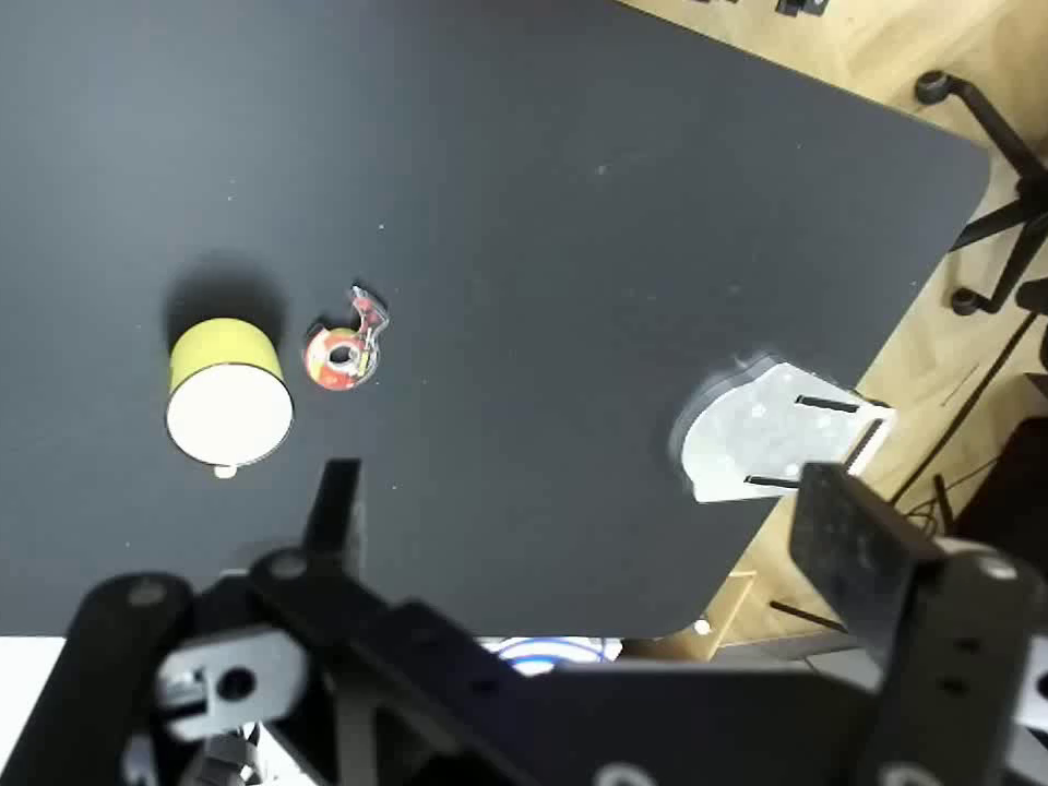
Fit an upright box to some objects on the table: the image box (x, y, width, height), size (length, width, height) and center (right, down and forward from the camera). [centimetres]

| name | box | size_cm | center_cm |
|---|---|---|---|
| yellow mug | [166, 318, 128, 161] | [9.3, 9.2, 8.9] | [-23.7, -0.8, 62.0] |

